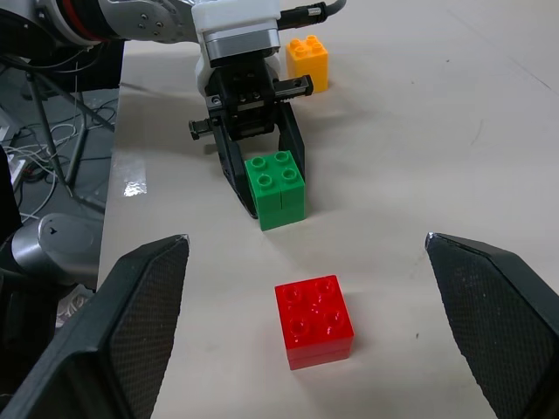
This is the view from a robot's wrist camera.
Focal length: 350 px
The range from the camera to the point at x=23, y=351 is 32.7 centimetres.
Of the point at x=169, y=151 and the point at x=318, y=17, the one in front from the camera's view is the point at x=318, y=17.
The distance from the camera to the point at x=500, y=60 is 33.1 centimetres.
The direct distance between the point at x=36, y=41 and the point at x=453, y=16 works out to 43.2 centimetres.
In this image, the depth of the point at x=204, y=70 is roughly 23.6 centimetres.
